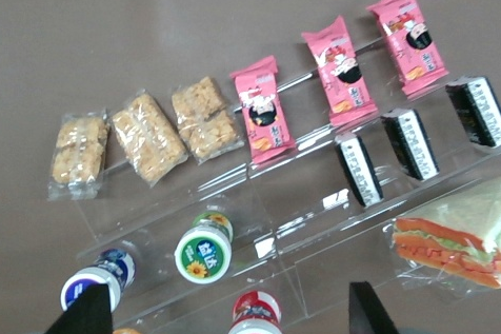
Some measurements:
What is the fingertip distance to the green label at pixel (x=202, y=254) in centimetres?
Approx. 26.3 centimeters.
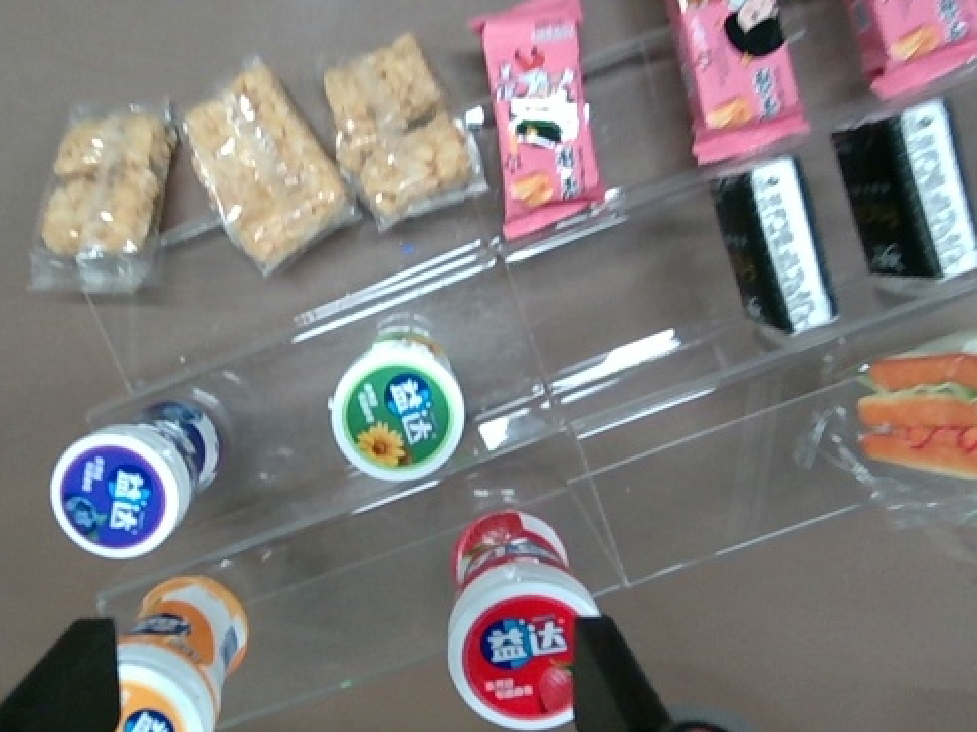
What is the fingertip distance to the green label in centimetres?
Approx. 16.6 centimeters.
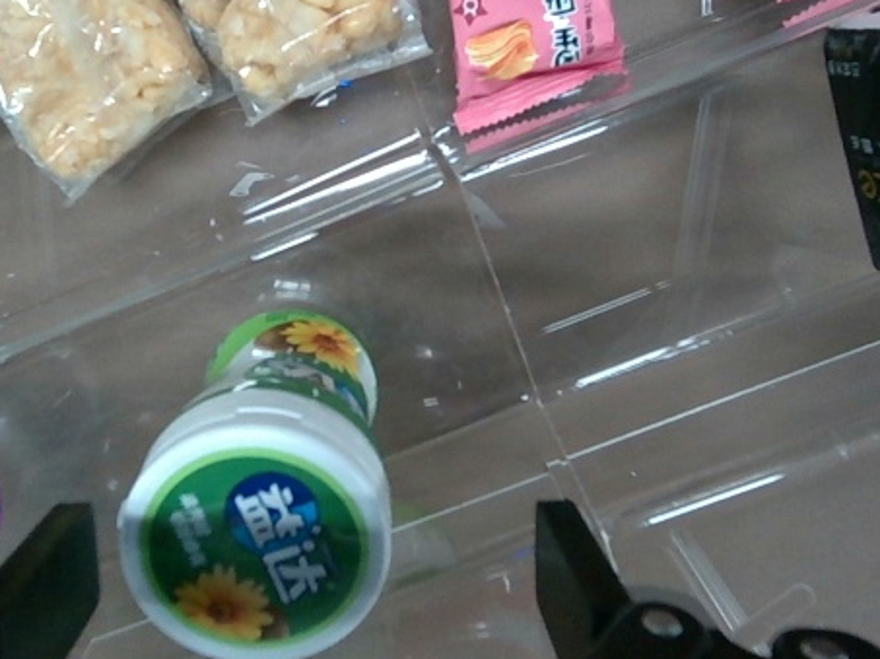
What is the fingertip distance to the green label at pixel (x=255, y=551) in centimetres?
Approx. 1.6 centimeters.
